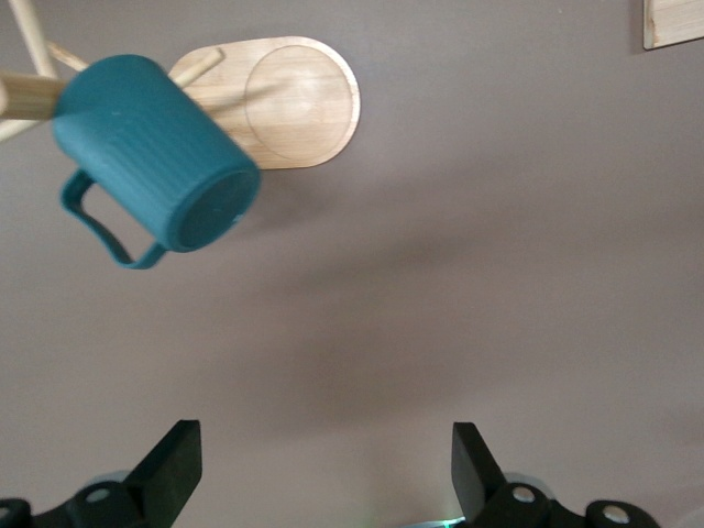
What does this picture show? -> It shows a teal mug hanging on a wooden peg rack above a plain grey surface, with a robot gripper's black fingers at the bottom of the view.
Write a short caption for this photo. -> A teal mug on a wooden rack, seen from above a black gripper.
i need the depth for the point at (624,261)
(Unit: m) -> 0.538 m
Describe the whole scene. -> A teal ribbed mug hangs upside down on a light wooden rack with several pegs, beside a flat pale wooden piece with a rounded end and a circular recess. They are over a plain greyish surface with soft shadows, and the corner of another wooden item shows at the top right. Two black gripper fingers reach in from the bottom edge.
